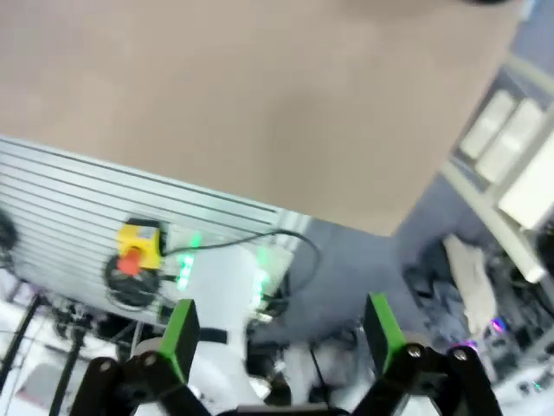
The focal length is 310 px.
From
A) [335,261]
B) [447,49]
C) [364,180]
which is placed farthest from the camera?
[335,261]

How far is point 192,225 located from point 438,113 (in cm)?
45.5

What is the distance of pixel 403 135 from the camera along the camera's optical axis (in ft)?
1.030

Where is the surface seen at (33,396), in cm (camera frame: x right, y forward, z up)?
(-87.8, 74.2, -65.9)

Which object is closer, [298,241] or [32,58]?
[32,58]

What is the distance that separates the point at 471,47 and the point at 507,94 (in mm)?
1009

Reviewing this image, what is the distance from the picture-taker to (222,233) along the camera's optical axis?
0.590 metres

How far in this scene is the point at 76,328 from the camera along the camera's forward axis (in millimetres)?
740

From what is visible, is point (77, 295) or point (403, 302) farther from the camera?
point (403, 302)

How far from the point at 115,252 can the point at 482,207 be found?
2.901ft

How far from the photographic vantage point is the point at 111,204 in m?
0.556

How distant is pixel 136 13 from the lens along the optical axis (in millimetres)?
240

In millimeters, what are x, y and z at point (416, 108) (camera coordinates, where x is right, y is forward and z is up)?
(145, 294, 108)

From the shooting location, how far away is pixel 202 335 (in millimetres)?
444

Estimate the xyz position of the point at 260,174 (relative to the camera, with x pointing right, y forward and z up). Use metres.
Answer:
(-0.019, 0.352, 0.043)

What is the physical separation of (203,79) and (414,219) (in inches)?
58.94

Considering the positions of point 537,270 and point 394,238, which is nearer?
point 537,270

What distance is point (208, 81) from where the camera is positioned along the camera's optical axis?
11.24 inches

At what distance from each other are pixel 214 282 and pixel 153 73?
1.182 feet

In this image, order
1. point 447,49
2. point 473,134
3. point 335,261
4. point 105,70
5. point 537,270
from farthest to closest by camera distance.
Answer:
point 335,261
point 473,134
point 537,270
point 105,70
point 447,49

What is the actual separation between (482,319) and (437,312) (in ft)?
0.834

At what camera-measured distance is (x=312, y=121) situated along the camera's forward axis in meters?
0.310

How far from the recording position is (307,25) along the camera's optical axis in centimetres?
25.1
